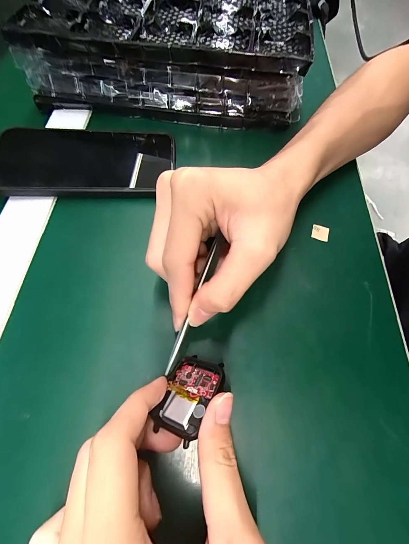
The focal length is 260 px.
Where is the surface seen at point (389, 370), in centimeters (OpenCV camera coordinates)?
(13.6, 7.2, 18.2)

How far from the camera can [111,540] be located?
10.1 centimetres

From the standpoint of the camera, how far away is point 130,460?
12.3cm

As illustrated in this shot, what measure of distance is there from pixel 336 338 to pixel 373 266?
0.250 feet

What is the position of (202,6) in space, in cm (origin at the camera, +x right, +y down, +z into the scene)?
(-0.1, -28.2, 25.8)

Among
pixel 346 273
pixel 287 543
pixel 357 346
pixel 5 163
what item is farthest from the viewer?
pixel 5 163

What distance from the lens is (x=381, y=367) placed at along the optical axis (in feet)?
0.600

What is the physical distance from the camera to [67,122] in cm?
31.1

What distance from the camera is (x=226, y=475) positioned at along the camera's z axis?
131 millimetres

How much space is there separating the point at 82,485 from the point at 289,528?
117 millimetres

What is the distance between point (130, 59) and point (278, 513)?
1.203ft

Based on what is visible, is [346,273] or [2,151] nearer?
[346,273]

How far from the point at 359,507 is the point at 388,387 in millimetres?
74

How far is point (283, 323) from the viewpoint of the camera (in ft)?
0.660

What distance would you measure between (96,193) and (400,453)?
0.987 feet

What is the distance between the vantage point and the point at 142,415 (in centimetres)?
14.0

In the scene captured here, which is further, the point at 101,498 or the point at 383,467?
the point at 383,467

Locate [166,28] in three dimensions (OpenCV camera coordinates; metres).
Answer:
(-0.038, -0.249, 0.253)

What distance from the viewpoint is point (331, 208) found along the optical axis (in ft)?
0.800

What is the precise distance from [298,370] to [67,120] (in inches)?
14.25

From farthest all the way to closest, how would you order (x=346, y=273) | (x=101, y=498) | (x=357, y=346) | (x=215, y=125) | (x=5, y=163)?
(x=215, y=125) → (x=5, y=163) → (x=346, y=273) → (x=357, y=346) → (x=101, y=498)

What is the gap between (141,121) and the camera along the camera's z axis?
29.4 centimetres

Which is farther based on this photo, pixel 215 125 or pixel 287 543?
pixel 215 125
